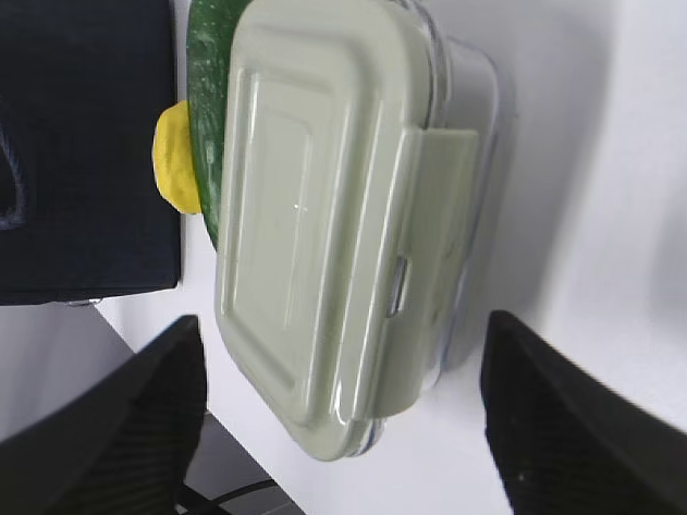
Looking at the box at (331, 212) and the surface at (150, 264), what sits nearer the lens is the box at (331, 212).
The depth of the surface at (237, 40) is 18.4 centimeters.
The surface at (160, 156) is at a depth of 31.6 centimeters.
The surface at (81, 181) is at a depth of 37.1 centimeters.
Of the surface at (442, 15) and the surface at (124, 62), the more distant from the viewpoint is the surface at (124, 62).
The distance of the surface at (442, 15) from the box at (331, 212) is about 9.4 centimeters.
